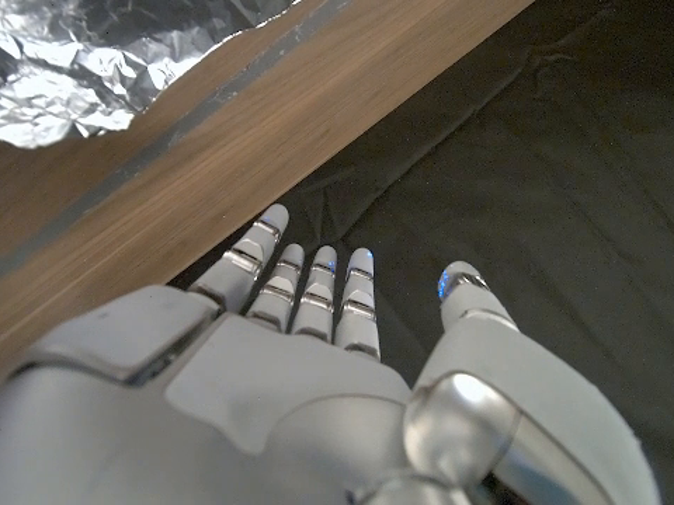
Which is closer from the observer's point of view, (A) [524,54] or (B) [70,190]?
(B) [70,190]

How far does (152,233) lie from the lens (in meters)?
0.334

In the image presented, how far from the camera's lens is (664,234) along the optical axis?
486 millimetres

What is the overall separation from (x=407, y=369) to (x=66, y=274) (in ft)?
1.442

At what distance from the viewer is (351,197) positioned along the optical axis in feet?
1.635

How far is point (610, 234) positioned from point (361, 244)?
382 millimetres

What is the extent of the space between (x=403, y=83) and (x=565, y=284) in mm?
373

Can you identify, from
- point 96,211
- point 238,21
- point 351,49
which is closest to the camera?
point 238,21

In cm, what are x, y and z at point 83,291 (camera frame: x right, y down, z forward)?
(-27.8, 4.0, 33.8)

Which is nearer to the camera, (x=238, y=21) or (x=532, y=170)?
(x=238, y=21)

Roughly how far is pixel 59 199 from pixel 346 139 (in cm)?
35.0

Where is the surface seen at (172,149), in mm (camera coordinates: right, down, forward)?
(-129, -74, 246)

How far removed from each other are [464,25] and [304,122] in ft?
0.819

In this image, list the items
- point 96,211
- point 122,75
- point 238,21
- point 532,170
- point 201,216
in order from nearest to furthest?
1. point 122,75
2. point 238,21
3. point 96,211
4. point 201,216
5. point 532,170

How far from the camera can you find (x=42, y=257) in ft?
0.823

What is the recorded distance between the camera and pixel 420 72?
0.443m

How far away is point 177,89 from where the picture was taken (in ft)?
0.671

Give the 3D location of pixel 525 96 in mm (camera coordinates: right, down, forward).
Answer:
(289, -221, 489)

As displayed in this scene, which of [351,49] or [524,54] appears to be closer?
[351,49]

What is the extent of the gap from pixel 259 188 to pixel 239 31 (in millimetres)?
225

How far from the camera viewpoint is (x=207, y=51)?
0.625 ft

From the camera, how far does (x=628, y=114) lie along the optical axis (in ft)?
1.609

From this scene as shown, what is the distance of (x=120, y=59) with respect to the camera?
0.534 feet
